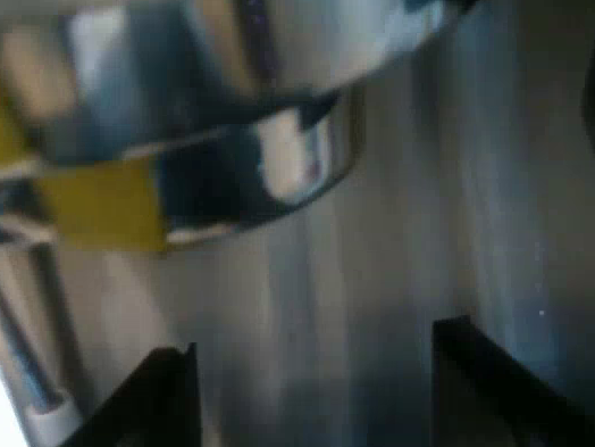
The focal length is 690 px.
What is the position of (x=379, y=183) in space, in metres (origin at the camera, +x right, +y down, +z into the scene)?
(0.020, -0.010, 0.172)

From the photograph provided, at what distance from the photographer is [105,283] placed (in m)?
0.198

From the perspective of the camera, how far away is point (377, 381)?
8.00 inches

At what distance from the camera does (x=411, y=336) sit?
193 millimetres

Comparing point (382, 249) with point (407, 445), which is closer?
point (382, 249)

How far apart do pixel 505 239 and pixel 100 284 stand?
11.2cm

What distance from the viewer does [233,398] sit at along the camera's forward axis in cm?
21.5

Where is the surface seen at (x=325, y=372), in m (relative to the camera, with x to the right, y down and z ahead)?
(0.008, 0.044, 0.204)

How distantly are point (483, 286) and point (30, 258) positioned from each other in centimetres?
12.4

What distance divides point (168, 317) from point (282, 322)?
33mm

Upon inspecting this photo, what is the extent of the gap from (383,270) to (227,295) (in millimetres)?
45

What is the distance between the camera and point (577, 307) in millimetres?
182

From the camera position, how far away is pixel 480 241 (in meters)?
0.175

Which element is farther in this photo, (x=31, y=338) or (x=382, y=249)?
(x=31, y=338)

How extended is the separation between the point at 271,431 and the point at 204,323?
0.046m

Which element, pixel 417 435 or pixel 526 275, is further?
pixel 417 435

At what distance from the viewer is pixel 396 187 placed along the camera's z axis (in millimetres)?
172

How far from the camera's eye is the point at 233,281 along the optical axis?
0.191m

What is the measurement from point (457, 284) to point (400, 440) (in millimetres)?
61

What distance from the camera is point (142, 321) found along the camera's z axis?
203 mm

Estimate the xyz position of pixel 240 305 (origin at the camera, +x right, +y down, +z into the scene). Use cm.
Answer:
(-1.6, 2.3, 19.5)
